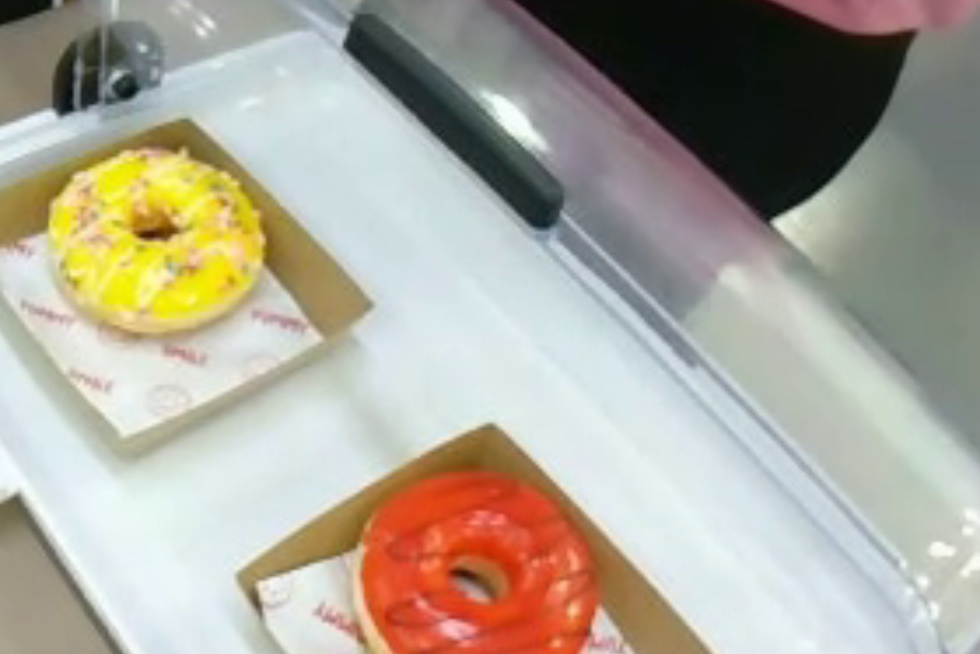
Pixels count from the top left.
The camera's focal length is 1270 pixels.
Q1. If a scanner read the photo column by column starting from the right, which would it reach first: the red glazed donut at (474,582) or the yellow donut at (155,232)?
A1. the red glazed donut

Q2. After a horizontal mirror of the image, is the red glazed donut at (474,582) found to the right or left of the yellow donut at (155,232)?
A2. left

